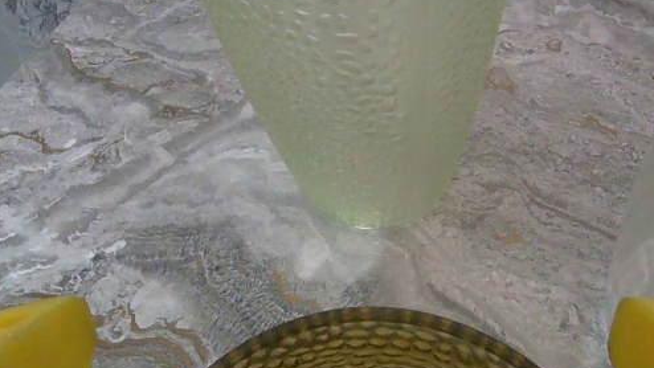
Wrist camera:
The distance from the fingertips to the pale green dimpled tumbler at (356,13) is 6 cm.
